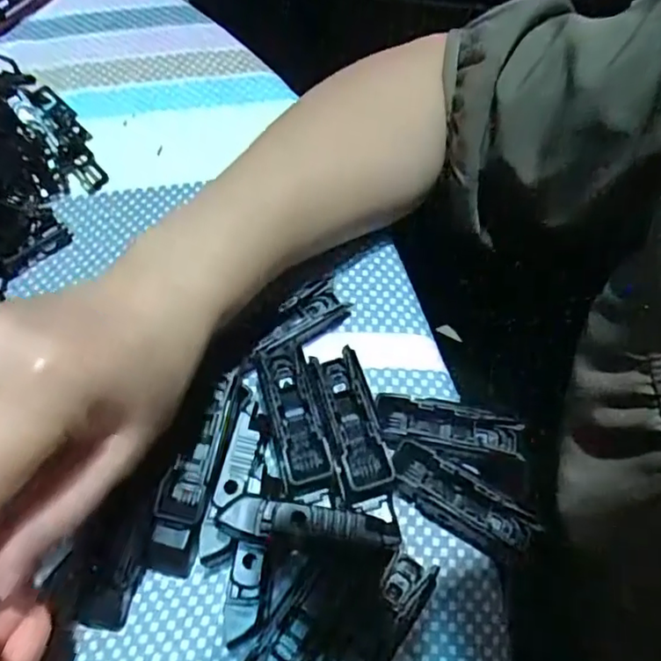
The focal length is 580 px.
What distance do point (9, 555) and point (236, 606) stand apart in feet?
0.26

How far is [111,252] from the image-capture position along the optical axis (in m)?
0.32

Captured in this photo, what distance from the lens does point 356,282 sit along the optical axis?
0.984 ft

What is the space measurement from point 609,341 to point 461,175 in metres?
0.10

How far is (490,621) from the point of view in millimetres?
229

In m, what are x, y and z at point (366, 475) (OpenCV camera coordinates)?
(0.015, 0.060, 0.240)

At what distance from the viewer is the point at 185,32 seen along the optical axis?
1.300ft

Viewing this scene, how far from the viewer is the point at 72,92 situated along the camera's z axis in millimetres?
369

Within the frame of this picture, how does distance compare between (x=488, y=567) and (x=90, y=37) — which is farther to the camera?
(x=90, y=37)

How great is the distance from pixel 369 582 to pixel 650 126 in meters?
0.22

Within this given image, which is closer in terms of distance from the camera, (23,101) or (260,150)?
(260,150)

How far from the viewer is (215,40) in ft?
1.28

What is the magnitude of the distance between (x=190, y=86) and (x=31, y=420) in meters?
0.28

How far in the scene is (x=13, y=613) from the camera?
19.6cm

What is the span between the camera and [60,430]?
0.17 metres

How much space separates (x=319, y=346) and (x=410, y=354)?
45 millimetres

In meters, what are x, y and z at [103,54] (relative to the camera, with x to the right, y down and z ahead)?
(-0.151, -0.184, 0.387)

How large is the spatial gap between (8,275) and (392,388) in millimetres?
208

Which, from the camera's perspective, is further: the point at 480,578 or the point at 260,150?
the point at 260,150

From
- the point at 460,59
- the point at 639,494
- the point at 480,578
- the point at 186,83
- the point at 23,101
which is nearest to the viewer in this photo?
the point at 480,578

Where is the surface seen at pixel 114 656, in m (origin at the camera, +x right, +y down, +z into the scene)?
(-0.084, 0.127, 0.227)

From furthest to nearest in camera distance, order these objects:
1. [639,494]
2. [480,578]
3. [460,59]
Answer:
1. [460,59]
2. [639,494]
3. [480,578]

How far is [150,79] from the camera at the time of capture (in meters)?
0.38
